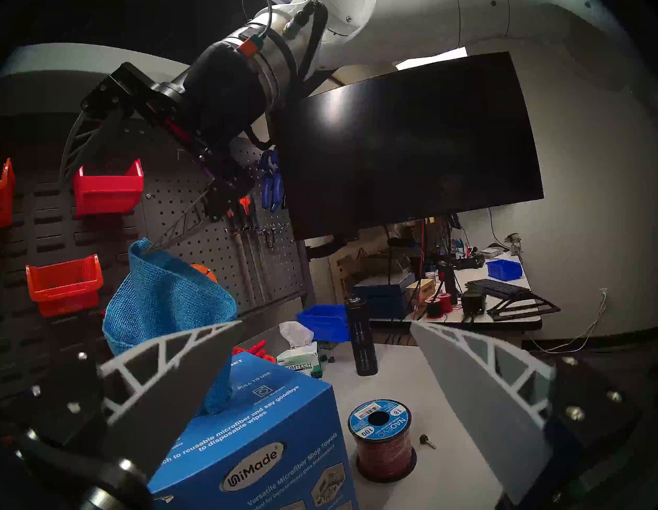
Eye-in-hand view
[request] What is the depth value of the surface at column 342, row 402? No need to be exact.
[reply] 56 centimetres
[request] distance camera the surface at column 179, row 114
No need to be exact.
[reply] 17 centimetres
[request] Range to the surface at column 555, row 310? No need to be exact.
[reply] 73 centimetres
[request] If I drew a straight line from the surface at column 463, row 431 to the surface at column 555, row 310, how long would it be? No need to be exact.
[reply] 62 centimetres
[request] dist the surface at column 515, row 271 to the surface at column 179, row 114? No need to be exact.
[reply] 145 centimetres
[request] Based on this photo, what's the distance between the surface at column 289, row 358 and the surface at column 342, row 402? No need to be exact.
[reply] 20 centimetres
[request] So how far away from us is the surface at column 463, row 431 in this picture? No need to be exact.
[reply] 40 centimetres
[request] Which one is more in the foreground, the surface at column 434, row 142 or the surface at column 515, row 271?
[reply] the surface at column 434, row 142
